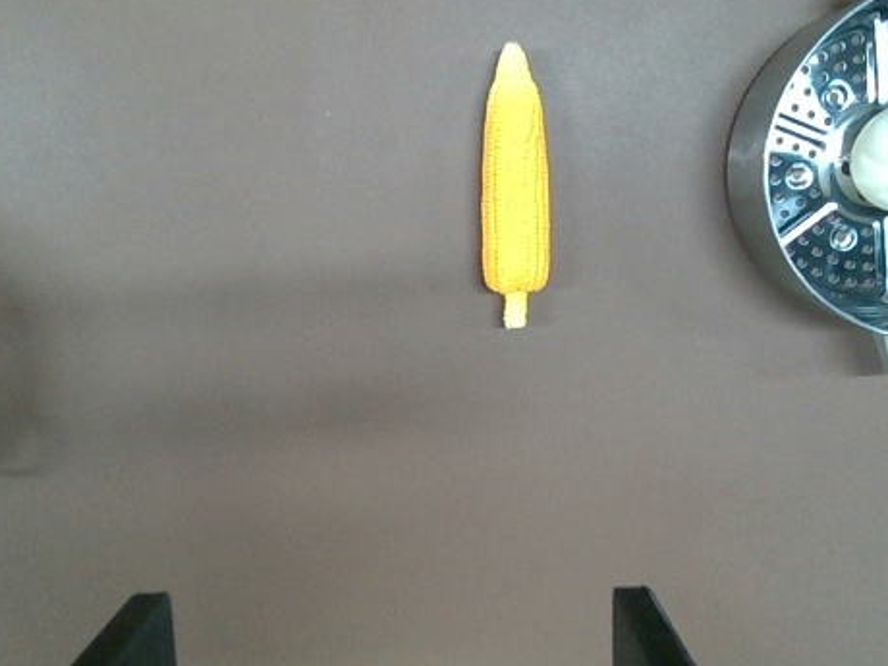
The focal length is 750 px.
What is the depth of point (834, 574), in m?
0.639
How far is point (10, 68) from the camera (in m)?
0.575
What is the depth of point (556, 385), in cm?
61.3
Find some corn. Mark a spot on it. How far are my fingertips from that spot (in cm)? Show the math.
Where the fingertips would meet: pixel (395, 601), depth ≈ 16.4 cm
Corn: pixel (514, 201), depth ≈ 54.0 cm
Forward = object depth - fingertip depth = 54.0 - 16.4 = 37.6 cm
Right of the fingertips ≈ 6.1 cm
Down from the fingertips ≈ -15.2 cm
Straight-line distance = sqrt(forward^2 + right^2 + down^2) = sqrt(37.6^2 + 6.1^2 + (-15.2)^2) = 41.0 cm
